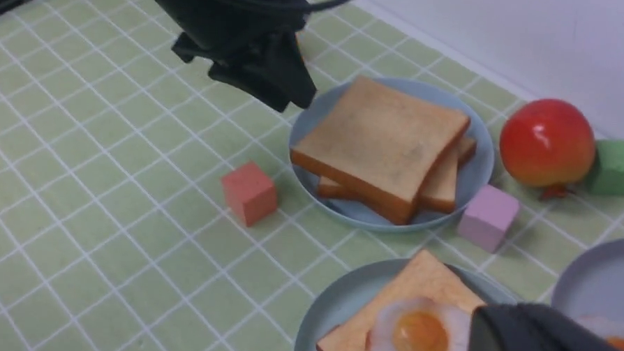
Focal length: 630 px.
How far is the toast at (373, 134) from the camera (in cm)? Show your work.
Physical size ≈ 10.8 cm
Opposite edges: (331, 110), (432, 169)
Apparent size = √((432 − 331)² + (169 − 110)²) = 117 px
Depth = focal length × physical size ÷ apparent size = 630 × 10.8 ÷ 117 = 58.2 cm
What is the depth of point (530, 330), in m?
0.10
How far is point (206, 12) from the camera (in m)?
0.45
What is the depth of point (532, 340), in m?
0.09
